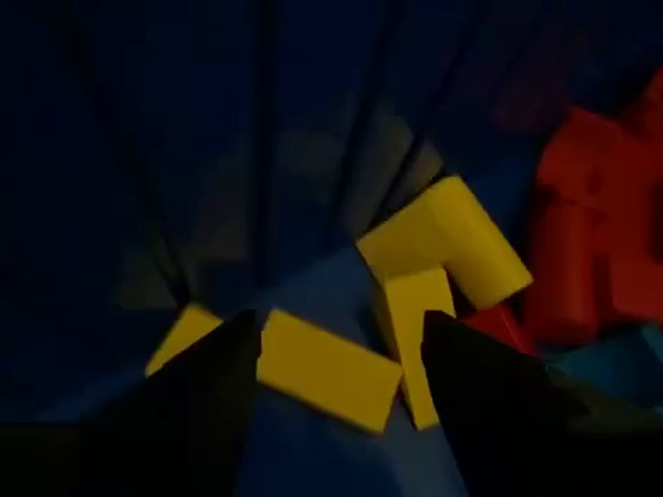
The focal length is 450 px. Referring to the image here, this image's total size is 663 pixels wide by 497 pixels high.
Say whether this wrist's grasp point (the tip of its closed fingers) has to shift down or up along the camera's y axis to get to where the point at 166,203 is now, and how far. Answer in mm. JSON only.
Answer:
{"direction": "up", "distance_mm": 31}

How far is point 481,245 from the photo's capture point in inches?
8.02

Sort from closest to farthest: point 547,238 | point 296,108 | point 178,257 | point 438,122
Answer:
point 296,108 < point 178,257 < point 438,122 < point 547,238

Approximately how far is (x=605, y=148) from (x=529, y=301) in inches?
3.91

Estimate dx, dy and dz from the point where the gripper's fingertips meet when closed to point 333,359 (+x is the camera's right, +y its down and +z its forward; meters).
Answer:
(-0.002, 0.026, 0.075)

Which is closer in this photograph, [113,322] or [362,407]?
[113,322]

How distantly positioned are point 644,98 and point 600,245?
0.102m

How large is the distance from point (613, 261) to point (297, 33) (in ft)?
0.617

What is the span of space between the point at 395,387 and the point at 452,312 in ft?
0.134

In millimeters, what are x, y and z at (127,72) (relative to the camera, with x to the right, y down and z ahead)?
(-34, -30, 73)

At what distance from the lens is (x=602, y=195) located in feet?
0.756

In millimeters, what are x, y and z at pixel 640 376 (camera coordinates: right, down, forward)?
(130, 54, 196)

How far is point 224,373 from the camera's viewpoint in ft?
0.236

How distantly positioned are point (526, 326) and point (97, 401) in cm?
19.0

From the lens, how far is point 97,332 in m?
0.142

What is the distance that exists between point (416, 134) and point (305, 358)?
0.319 ft

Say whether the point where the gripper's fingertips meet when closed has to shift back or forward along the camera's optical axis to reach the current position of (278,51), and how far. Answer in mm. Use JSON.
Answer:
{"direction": "back", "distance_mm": 21}

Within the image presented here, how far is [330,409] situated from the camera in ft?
0.584

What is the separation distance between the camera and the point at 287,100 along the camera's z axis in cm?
10.3

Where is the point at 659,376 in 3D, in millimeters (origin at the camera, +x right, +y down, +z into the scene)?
(137, 53, 194)

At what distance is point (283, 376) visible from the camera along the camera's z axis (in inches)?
7.08

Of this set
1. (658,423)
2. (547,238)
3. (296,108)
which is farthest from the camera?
(547,238)

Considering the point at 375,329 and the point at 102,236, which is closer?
the point at 102,236

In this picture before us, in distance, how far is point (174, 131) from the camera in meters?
0.089

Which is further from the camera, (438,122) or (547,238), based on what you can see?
(547,238)

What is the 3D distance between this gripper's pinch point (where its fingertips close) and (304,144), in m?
0.051

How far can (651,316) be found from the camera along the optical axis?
20.1cm
